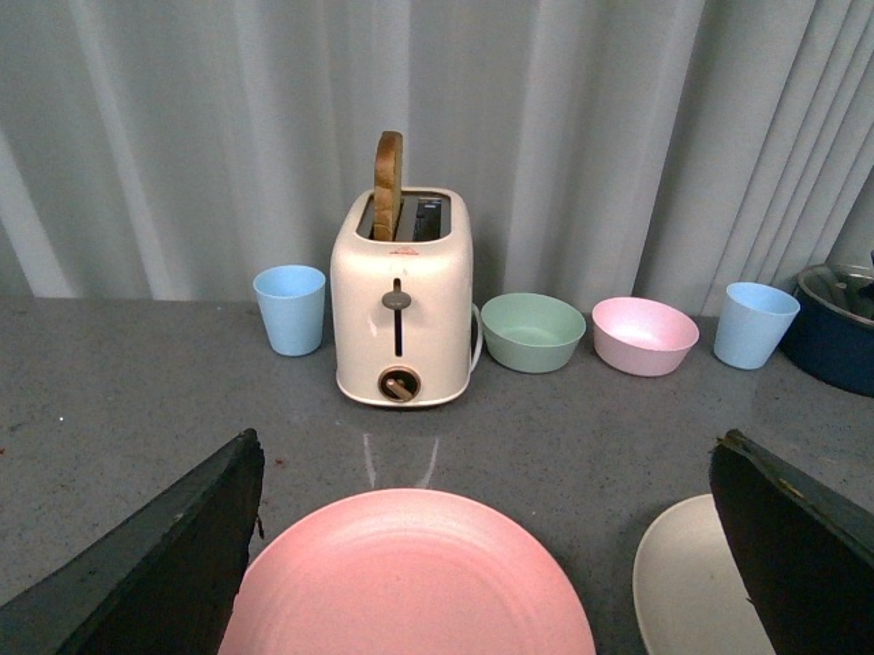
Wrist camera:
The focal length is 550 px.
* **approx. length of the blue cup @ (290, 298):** 10.4 cm
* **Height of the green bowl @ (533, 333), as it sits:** 4.4 cm
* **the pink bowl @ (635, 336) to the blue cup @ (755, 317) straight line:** 13.3 cm
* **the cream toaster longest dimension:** 21.1 cm
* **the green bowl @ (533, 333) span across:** 11.4 cm
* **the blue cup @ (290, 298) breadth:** 6.5 cm
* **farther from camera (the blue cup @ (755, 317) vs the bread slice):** the blue cup
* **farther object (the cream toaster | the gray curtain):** the gray curtain
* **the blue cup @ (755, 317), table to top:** 8.1 cm
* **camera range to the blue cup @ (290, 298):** 56.6 cm
